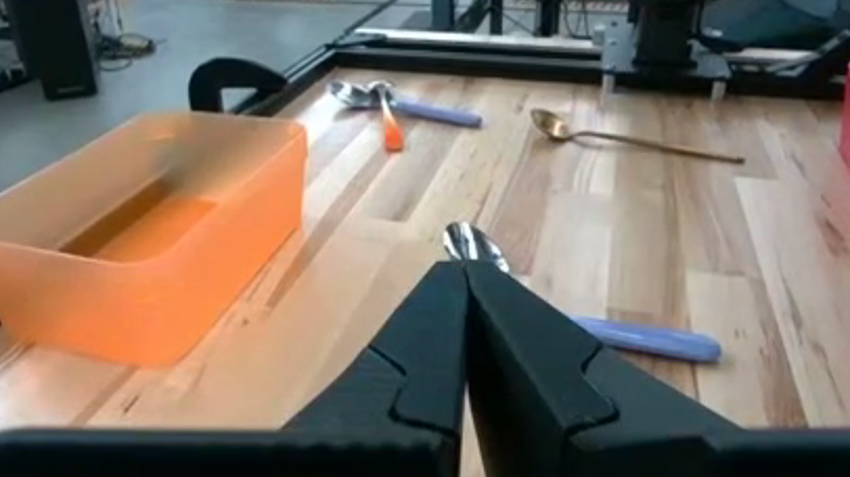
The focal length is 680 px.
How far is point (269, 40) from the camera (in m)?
4.087
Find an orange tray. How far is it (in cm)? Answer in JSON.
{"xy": [185, 172], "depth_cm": 49.2}
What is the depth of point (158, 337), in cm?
32.6
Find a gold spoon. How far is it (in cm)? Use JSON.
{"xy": [549, 120], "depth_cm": 60.1}
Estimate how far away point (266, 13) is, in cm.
470.4
